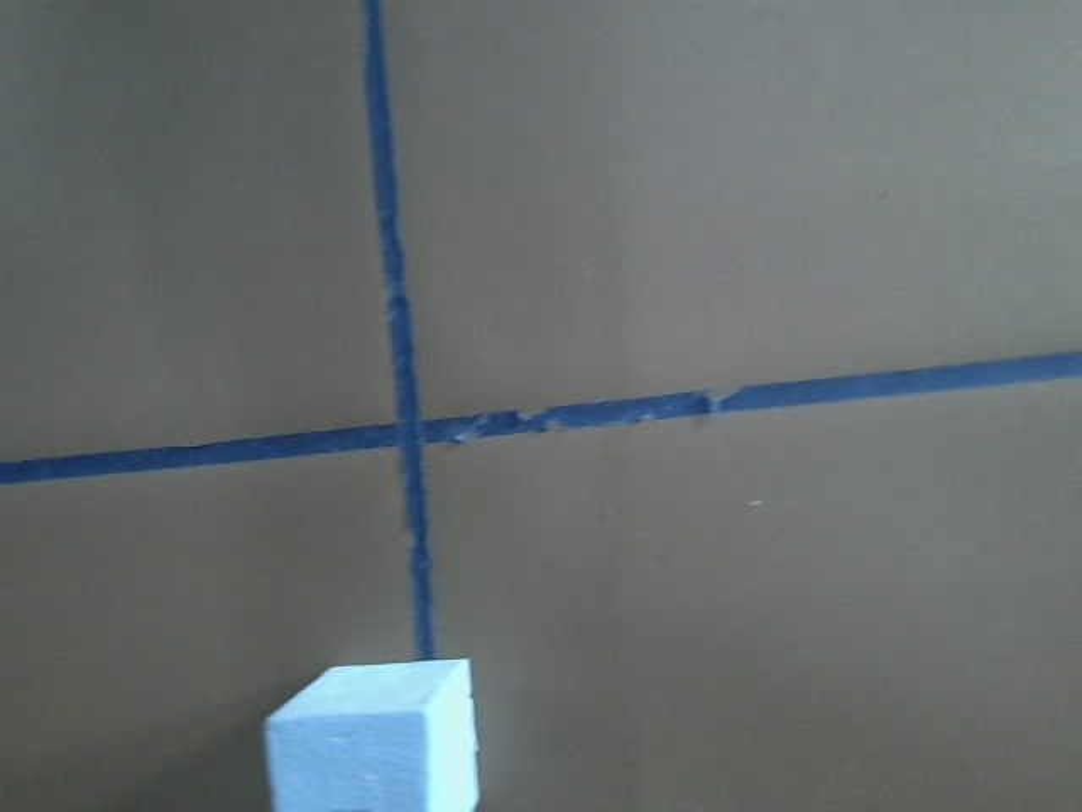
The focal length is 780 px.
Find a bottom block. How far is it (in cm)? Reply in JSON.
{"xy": [377, 736], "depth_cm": 27.0}
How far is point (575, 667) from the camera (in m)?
0.324
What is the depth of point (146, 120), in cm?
34.3
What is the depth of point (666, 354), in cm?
32.0
